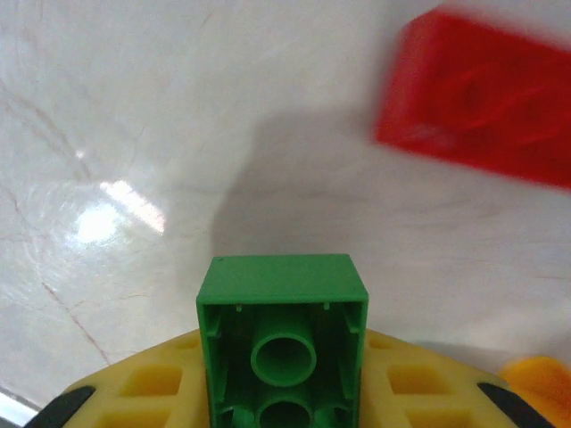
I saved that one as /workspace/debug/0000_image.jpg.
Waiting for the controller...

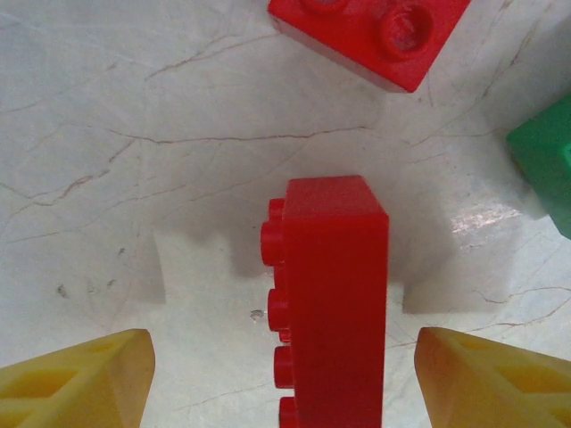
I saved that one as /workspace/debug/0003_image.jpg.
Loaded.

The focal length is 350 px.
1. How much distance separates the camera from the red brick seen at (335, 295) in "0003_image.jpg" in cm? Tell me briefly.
Close to 6.4 cm.
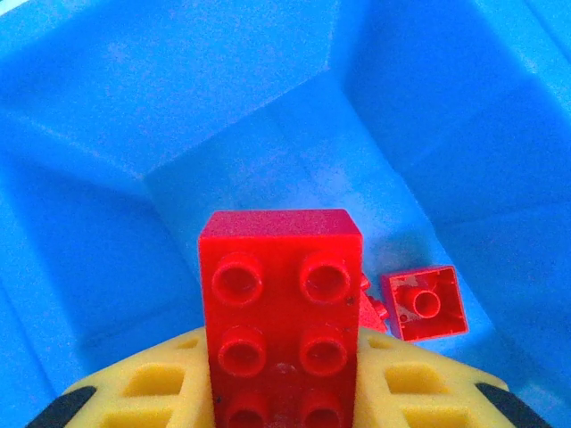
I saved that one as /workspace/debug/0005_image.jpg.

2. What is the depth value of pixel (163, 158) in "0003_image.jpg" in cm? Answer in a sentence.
The depth is 9.1 cm.
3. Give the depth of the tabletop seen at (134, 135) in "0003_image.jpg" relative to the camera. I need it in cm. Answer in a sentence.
I'd estimate 9.0 cm.
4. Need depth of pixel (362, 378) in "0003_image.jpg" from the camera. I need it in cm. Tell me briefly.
7.0 cm.
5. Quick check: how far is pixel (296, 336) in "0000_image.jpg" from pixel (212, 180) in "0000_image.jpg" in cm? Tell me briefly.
Straight line: 5.1 cm.
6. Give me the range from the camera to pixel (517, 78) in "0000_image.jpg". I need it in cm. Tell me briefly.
Roughly 8.0 cm from the viewpoint.
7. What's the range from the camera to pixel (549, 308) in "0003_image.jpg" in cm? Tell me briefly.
10.0 cm from the camera.
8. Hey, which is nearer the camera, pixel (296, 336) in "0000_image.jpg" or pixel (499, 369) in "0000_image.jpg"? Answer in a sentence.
That would be pixel (296, 336) in "0000_image.jpg".
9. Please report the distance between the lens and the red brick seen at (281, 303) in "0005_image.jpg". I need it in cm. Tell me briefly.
6.6 cm, roughly.
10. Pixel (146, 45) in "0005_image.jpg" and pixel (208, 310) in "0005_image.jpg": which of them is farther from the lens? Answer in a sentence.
Pixel (146, 45) in "0005_image.jpg" is farther.
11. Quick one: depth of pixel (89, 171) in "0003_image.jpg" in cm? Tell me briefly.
9.4 cm from the camera.
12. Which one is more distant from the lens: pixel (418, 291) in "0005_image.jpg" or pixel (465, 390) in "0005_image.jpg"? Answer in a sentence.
I think pixel (418, 291) in "0005_image.jpg".
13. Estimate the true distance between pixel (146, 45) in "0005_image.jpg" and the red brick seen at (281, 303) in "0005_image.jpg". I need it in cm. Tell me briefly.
9.9 cm
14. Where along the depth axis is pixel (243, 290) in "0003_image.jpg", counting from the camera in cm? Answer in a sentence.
That's 10.3 cm.
